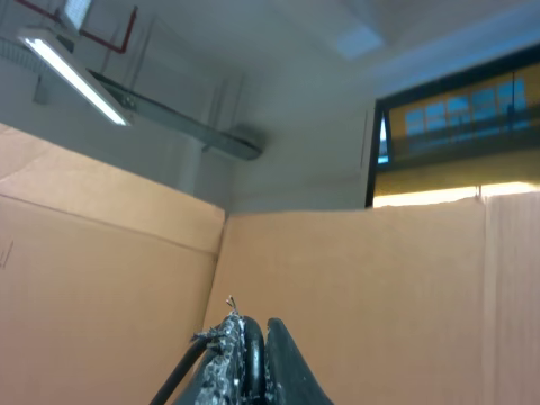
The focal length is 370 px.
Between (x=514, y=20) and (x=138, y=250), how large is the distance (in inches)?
104.01

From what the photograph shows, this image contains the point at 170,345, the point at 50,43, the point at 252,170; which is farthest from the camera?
the point at 252,170

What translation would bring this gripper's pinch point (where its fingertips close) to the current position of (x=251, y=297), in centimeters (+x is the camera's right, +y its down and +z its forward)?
(-4.2, 18.9, 76.6)

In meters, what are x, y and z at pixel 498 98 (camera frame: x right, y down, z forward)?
(1.675, -0.762, 2.680)

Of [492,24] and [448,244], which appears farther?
[492,24]

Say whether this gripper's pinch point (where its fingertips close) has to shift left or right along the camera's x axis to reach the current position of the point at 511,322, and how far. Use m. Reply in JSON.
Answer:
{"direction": "right", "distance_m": 0.287}

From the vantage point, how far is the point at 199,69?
4054mm

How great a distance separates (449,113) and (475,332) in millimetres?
2939

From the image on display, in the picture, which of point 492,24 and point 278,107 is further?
point 278,107

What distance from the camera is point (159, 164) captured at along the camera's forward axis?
16.121 ft

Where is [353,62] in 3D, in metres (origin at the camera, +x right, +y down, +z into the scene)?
(0.726, -1.217, 3.168)

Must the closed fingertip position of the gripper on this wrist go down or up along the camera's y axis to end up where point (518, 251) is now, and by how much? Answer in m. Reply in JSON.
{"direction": "down", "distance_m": 0.026}

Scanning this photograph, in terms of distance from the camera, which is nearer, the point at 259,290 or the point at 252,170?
the point at 259,290

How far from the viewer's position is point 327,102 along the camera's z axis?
3946mm

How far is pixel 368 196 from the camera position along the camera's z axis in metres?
3.389

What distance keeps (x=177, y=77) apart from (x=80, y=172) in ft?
12.763

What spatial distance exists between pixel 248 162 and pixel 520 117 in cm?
350.5

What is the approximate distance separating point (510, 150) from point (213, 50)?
107.43 inches

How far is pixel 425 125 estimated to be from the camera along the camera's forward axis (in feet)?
10.304

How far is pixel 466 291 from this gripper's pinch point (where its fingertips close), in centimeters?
47.4

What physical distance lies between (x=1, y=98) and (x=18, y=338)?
13.383 ft

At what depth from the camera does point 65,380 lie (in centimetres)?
83.9

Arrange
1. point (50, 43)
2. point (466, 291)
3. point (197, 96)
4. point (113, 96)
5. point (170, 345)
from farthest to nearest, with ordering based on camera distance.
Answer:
point (197, 96)
point (113, 96)
point (50, 43)
point (170, 345)
point (466, 291)

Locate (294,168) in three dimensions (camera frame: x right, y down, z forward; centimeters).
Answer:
(28.8, -41.2, 439.0)

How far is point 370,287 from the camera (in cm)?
60.3

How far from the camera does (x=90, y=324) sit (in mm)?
893

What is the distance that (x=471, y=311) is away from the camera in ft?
1.544
